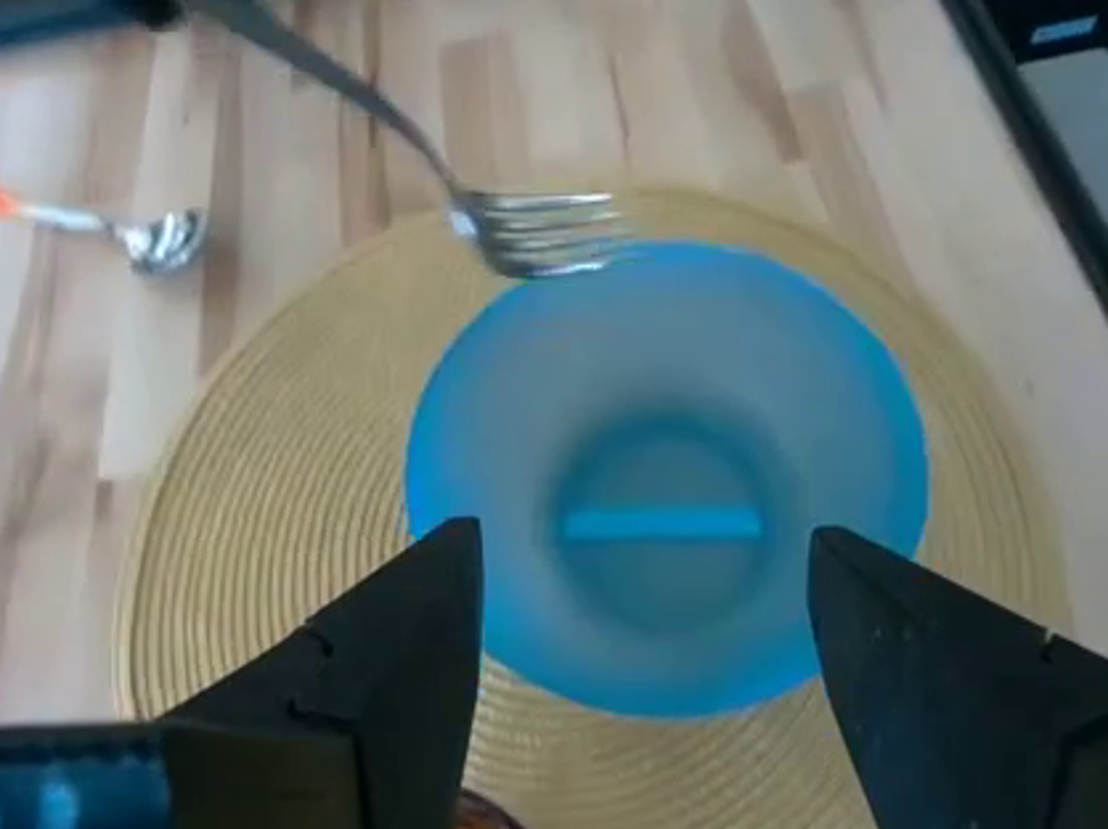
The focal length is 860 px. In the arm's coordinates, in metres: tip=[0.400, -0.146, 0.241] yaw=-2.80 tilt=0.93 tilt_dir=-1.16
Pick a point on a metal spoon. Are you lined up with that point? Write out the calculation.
Metal spoon: pixel (165, 242)
Going straight down, the gripper lands at: (672, 816)
Offset right in the image ≈ -0.236 m
Offset up in the image ≈ 0.261 m
Image right, in the arm's axes = (cos(yaw), sin(yaw)) = (cos(-2.80), sin(-2.80)) = (-0.942, -0.335)
Image up, in the arm's axes = (-sin(yaw), cos(yaw)) = (0.335, -0.942)
Move = offset right × image right + offset up × image up = -0.236 × (-0.942, -0.335) + 0.261 × (0.335, -0.942) = (0.310, -0.167) m
Target = tip + move = (0.400, -0.146) + (0.310, -0.167) = (0.710, -0.313) m
Length of the move = √(0.310² + (-0.167)²) = 0.352 m
Lined up (within 0.02 m)? 0.352 ≥ 0.02, so no
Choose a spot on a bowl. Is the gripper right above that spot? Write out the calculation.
Bowl: pixel (666, 419)
Going straight down, the gripper lands at: (672, 816)
Offset right in the image ≈ 0.007 m
Offset up in the image ≈ 0.150 m
Image right, in the arm's axes = (cos(yaw), sin(yaw)) = (cos(-2.80), sin(-2.80)) = (-0.942, -0.335)
Image up, in the arm's axes = (-sin(yaw), cos(yaw)) = (0.335, -0.942)
Move = offset right × image right + offset up × image up = 0.007 × (-0.942, -0.335) + 0.150 × (0.335, -0.942) = (0.044, -0.144) m
Target = tip + move = (0.400, -0.146) + (0.044, -0.144) = (0.444, -0.290) m
Length of the move = √(0.044² + (-0.144)²) = 0.151 m
Lined up (within 0.02 m)? 0.151 ≥ 0.02, so no
